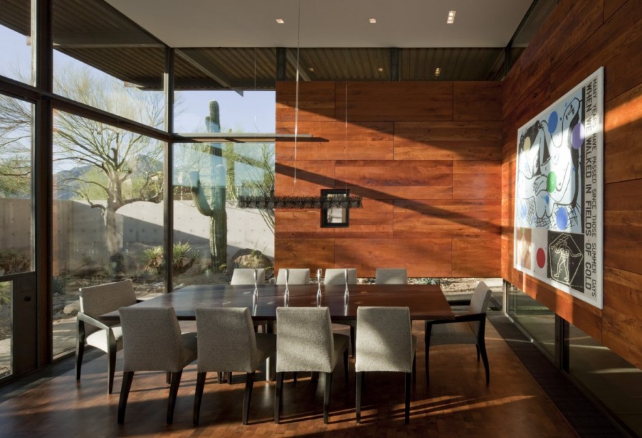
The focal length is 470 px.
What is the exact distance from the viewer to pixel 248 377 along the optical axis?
3.91 meters

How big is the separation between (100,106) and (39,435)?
13.9 ft

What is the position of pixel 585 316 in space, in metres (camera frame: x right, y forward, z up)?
(2.18, 3.89, -0.80)

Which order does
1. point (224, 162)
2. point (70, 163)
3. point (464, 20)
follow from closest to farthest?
point (70, 163) < point (464, 20) < point (224, 162)

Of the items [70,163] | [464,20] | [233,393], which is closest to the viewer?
[233,393]

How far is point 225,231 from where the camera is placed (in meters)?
8.27

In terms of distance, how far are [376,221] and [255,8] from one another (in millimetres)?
3652

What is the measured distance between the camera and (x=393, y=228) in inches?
303

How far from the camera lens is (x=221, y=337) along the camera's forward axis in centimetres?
387

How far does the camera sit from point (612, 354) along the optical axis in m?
3.70

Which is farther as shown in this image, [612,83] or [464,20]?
[464,20]

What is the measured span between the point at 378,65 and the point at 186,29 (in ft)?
10.2

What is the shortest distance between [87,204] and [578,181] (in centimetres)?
565

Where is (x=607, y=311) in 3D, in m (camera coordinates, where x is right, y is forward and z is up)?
(2.10, 3.46, -0.68)

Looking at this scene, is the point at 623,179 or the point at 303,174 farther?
the point at 303,174

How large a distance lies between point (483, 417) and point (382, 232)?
4.08 meters

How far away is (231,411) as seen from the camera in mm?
4117

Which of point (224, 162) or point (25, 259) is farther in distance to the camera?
point (224, 162)

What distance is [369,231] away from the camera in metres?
7.73

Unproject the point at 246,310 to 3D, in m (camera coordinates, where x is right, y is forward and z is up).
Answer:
(-0.60, 3.83, -0.74)

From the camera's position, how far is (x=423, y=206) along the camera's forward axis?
766 centimetres

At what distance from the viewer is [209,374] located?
5.12m

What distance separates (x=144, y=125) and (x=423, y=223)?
468 cm
